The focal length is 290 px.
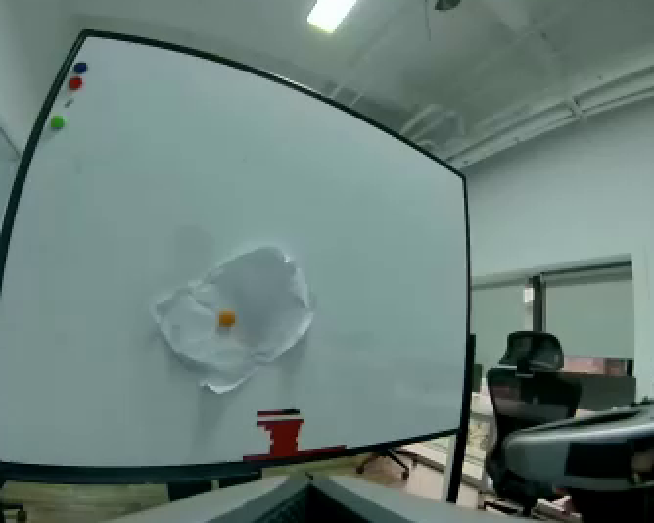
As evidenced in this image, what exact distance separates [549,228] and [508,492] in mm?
2122

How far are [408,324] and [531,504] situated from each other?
5.119 feet

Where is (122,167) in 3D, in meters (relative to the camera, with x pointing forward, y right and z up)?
(0.488, -0.373, 0.192)

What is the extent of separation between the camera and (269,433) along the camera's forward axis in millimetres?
514

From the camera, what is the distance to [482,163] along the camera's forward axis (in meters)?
3.103

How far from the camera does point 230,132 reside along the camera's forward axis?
61.9 centimetres

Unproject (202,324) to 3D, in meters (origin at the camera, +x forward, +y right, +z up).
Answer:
(0.500, -0.226, -0.108)

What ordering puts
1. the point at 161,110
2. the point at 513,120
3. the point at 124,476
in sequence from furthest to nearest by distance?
the point at 513,120 → the point at 161,110 → the point at 124,476

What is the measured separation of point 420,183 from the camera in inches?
36.24

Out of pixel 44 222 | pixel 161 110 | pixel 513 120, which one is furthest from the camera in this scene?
pixel 513 120

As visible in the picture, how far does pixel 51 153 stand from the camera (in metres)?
0.421

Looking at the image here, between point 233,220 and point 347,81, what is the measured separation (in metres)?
2.791

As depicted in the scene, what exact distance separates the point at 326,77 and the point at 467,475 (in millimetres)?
4061

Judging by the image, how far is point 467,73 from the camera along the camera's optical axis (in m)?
2.506

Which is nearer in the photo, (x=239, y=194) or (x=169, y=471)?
(x=169, y=471)

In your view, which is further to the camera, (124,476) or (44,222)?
(44,222)

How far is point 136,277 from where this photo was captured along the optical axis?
46.1 centimetres

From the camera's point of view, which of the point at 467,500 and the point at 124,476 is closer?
the point at 124,476

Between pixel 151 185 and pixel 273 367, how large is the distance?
1.394 ft

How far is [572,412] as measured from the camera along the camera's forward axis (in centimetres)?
109.9

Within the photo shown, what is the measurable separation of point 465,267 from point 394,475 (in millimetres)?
2206

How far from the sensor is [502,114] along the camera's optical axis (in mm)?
2475

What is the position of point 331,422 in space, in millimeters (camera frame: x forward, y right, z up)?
(592, 15, -355)
